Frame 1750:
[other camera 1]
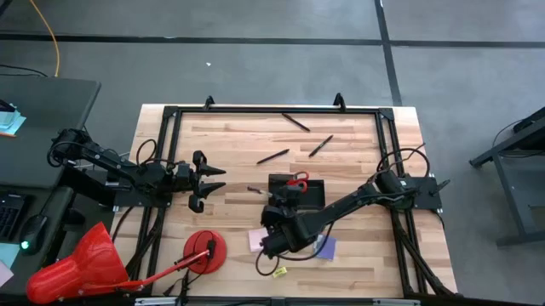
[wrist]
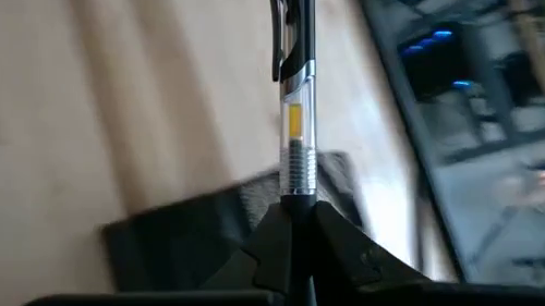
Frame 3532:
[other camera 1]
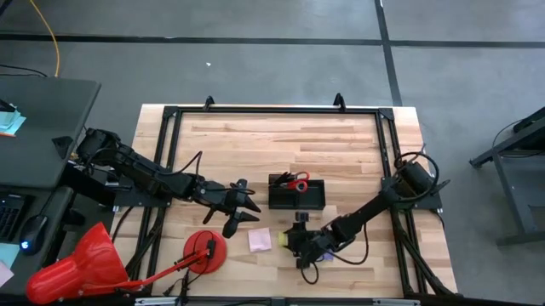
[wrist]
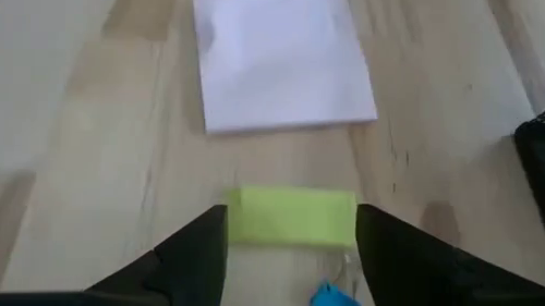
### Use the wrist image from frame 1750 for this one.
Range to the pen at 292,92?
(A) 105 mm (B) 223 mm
A

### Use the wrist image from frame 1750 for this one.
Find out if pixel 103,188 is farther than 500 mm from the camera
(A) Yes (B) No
B

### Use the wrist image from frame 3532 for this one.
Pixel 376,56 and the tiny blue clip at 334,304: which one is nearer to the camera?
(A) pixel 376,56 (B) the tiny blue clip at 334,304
B

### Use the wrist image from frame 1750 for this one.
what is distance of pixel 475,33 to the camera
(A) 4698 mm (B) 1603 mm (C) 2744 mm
C

